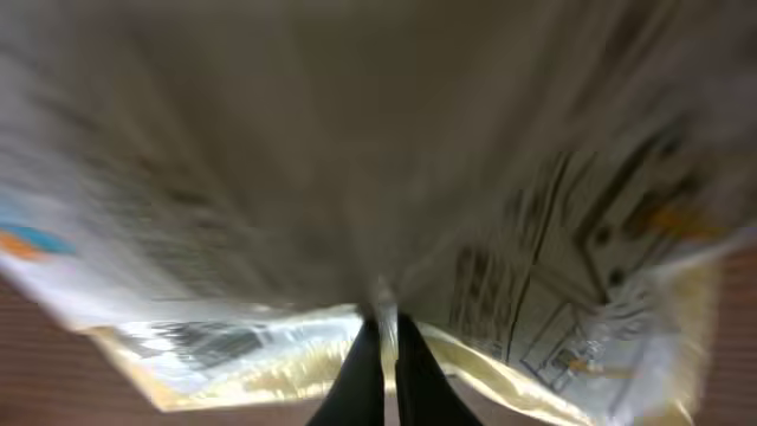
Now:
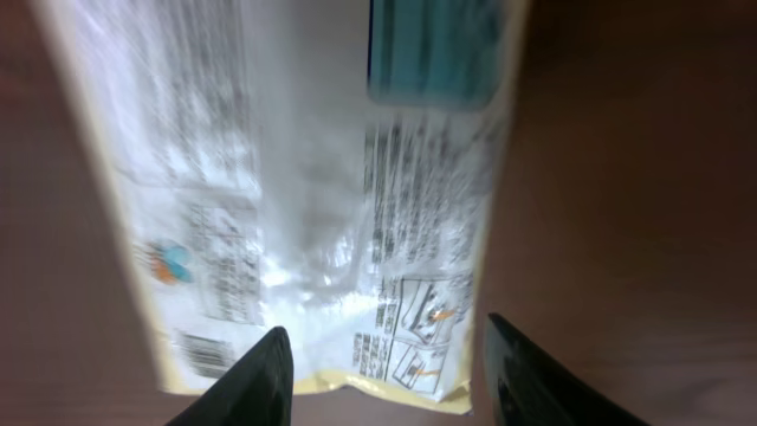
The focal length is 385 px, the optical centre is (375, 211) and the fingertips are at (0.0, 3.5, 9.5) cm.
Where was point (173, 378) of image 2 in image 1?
[152, 390]
